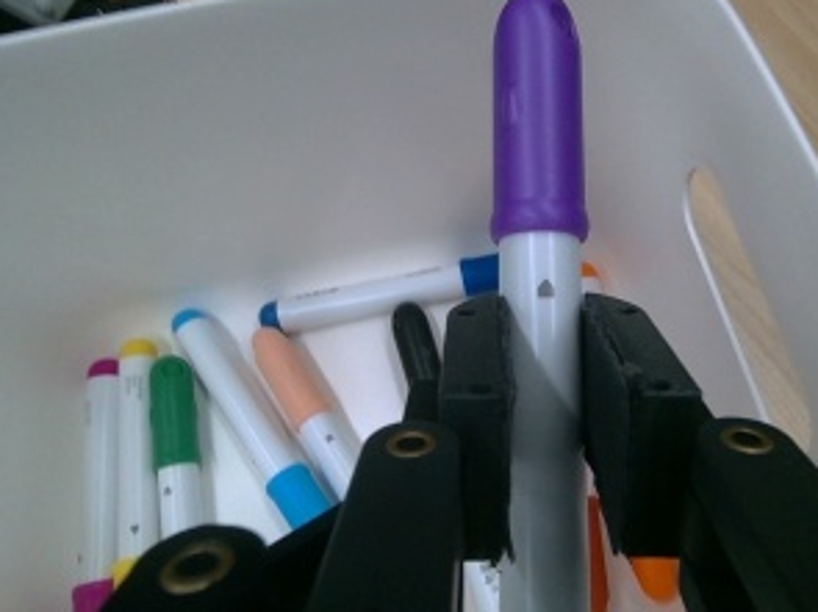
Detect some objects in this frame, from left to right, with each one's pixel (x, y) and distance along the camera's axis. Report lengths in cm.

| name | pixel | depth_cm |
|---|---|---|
| yellow marker | [137, 502] | 22.4 |
| green marker | [173, 411] | 23.6 |
| blue marker | [239, 397] | 24.3 |
| orange marker | [325, 436] | 23.2 |
| blue marker | [475, 275] | 25.9 |

